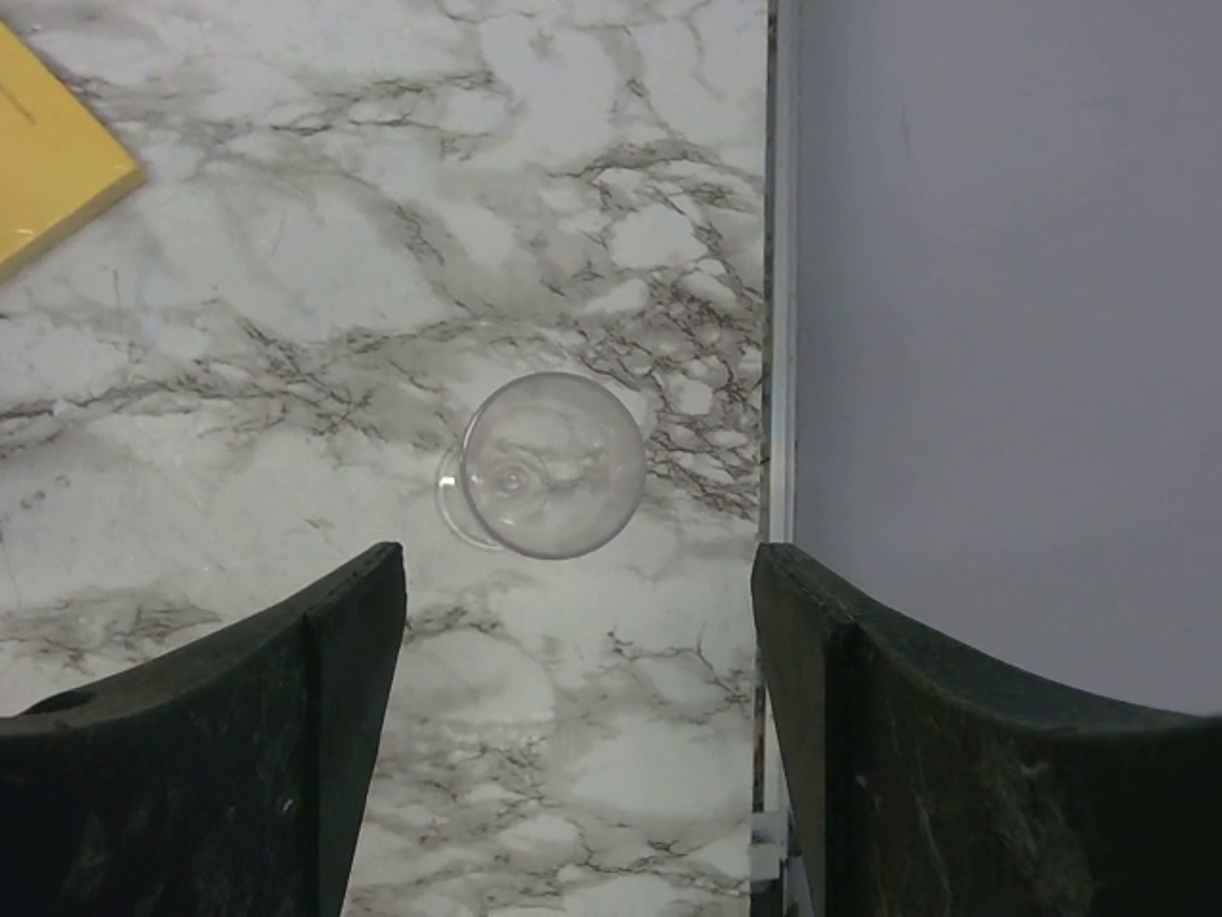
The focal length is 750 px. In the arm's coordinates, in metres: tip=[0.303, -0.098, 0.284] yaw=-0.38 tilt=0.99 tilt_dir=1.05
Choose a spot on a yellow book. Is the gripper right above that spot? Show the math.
Yellow book: at (65, 170)
Going straight down, the gripper lands at: (488, 541)
Error right in the picture ≈ -0.209 m
Error up in the picture ≈ 0.184 m
Picture right, in the arm's axes = (cos(yaw), sin(yaw)) = (cos(-0.38), sin(-0.38)) = (0.929, -0.371)
Picture up, in the arm's axes = (-sin(yaw), cos(yaw)) = (0.371, 0.929)
Move = error right × picture right + error up × picture up = -0.209 × (0.929, -0.371) + 0.184 × (0.371, 0.929) = (-0.126, 0.248) m
New position = tip + move = (0.303, -0.098) + (-0.126, 0.248) = (0.177, 0.150) m
Length of the move = √((-0.126)² + 0.248²) = 0.278 m
Lined up (within 0.02 m)? 0.278 ≥ 0.02, so no
